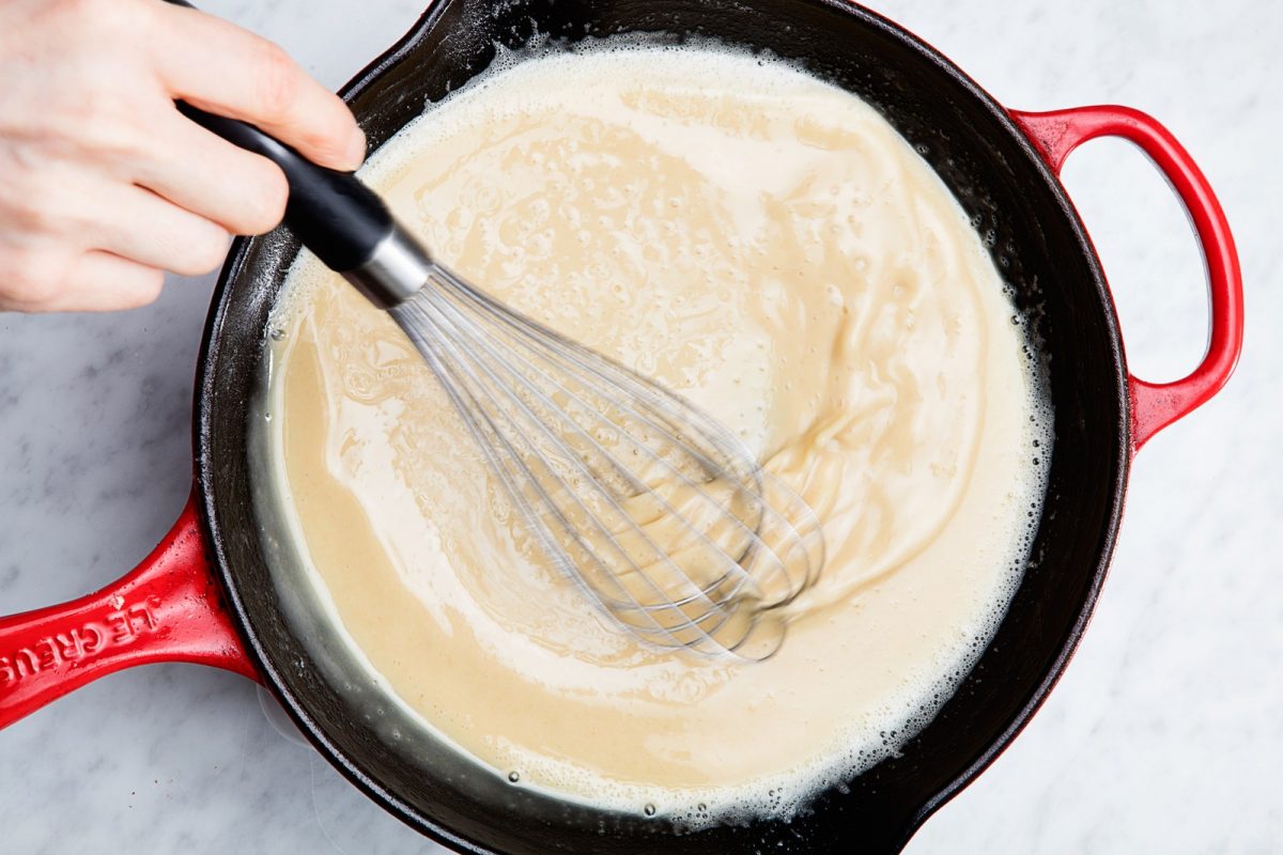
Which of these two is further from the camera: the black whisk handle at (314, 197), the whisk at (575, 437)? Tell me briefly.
The whisk is the more distant one.
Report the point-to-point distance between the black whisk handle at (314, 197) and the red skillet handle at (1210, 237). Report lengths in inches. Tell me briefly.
My estimate is 11.2 inches.
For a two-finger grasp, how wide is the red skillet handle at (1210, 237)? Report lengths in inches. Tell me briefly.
Something like 2.3 inches.
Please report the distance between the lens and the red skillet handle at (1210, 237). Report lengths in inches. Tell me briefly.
I'd say 19.9 inches.
